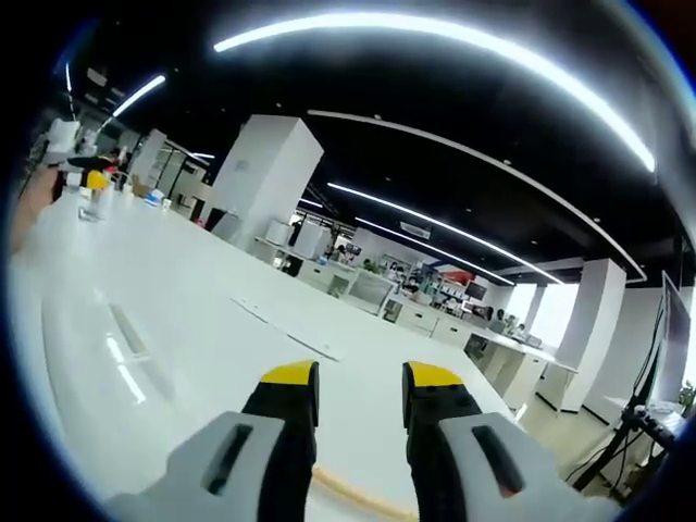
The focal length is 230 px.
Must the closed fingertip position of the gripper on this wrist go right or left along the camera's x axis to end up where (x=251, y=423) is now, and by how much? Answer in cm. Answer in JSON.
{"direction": "left", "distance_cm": 4.5}

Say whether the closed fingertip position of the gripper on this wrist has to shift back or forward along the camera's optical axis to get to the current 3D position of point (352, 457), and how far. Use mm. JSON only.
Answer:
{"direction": "forward", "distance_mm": 50}

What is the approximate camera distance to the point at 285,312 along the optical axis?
22.13 inches

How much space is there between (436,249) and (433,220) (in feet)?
1.954

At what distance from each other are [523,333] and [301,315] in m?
5.155

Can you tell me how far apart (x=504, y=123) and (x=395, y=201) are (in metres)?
3.000

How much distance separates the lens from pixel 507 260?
168.89 inches

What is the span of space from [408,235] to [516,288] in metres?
2.809

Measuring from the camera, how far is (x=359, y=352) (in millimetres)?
506

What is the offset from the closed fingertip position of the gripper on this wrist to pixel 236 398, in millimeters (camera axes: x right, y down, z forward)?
(-150, 93, 67)

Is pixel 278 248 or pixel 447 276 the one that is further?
pixel 447 276

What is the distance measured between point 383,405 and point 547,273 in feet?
18.147

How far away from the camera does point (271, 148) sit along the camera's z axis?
2787 mm

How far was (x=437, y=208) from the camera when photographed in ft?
13.539

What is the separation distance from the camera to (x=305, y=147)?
10.539 ft

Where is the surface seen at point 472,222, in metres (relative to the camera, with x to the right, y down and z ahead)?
(2.105, -0.802, 3.983)

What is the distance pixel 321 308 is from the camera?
771 mm

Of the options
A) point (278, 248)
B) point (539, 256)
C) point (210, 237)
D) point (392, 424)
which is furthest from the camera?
point (539, 256)

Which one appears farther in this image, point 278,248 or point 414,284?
point 414,284

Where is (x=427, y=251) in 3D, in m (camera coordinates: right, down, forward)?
(1.311, -0.253, 4.450)

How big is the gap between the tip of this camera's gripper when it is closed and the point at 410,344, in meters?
0.681

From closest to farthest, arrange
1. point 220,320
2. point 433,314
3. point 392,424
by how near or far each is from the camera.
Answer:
1. point 392,424
2. point 220,320
3. point 433,314

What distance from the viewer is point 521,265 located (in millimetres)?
4225

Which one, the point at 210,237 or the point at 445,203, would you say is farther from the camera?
the point at 445,203

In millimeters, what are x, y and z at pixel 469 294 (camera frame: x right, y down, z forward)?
(2139, 593, 4220)

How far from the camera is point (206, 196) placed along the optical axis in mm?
2955

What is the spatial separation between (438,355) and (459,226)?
418.7cm
